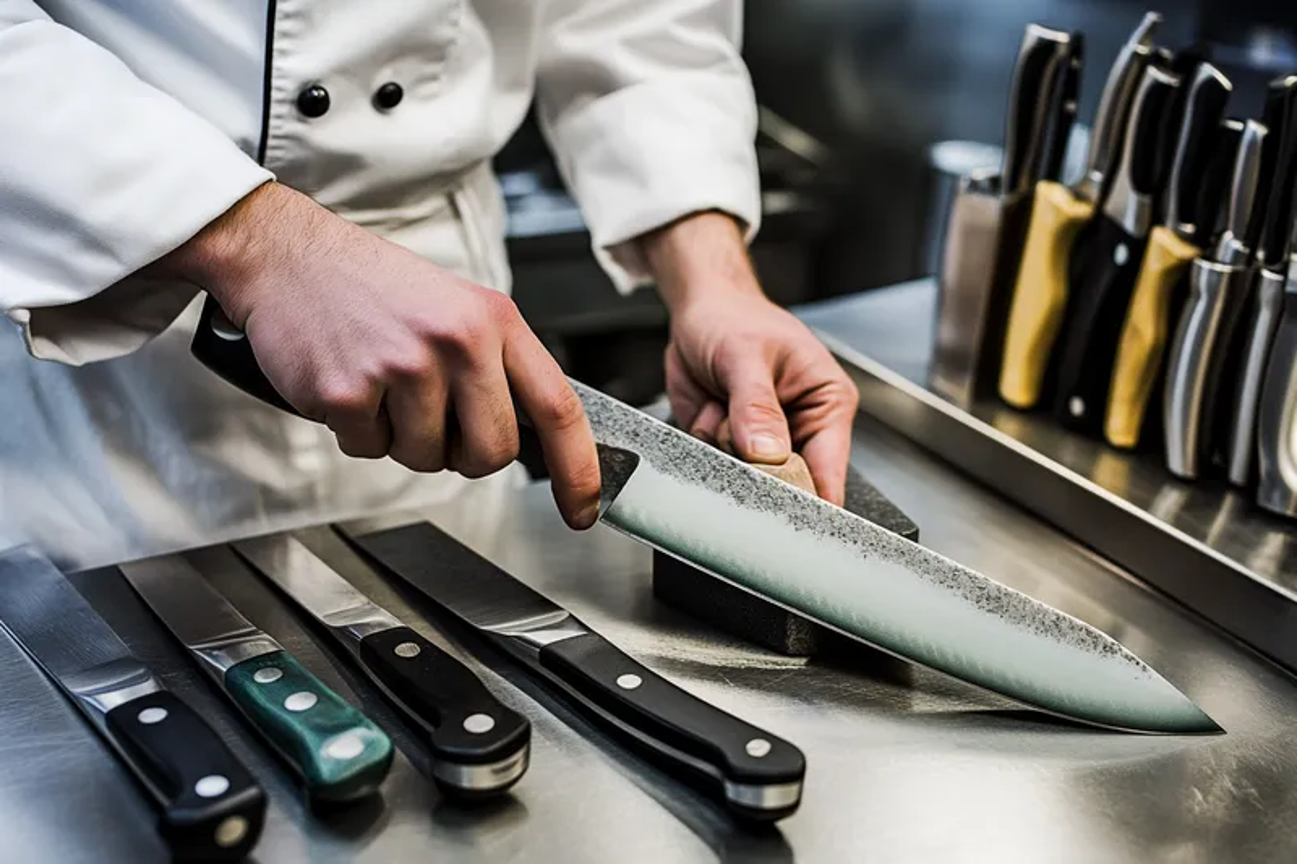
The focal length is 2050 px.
<question>Next: overall length of the large chef knife near (830, 573). (Unit: millimetres) Tell me briefly.</question>
<answer>Maybe 375 millimeters.</answer>
<question>For my lab report, what is the width of the black knife handle near (683, 728), in millimetres? Tell me briefly.</question>
<answer>Just about 22 millimeters.</answer>
